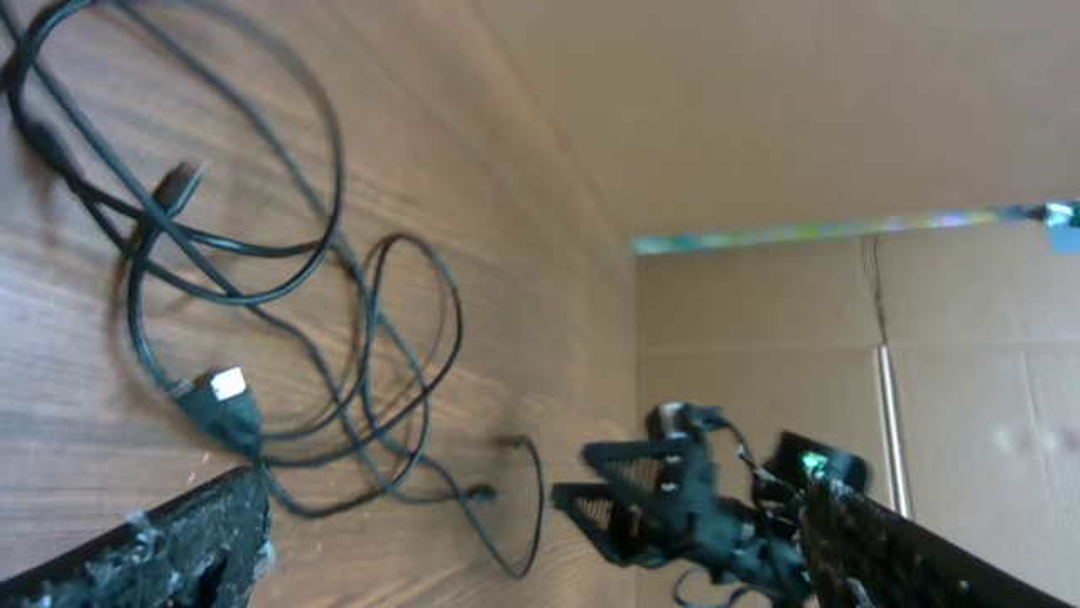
Measure the plug at (220, 404) for me, longest side. Measure in millimeters. Return JSON.
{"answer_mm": 45}
To grasp the plug at (220, 404), what opening width is needed, in millimeters? Return JSON.
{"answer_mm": 29}
Please tell me the depth of the plug at (220, 404) as seen from the camera. Measure in millimeters. Return JSON.
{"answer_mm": 272}
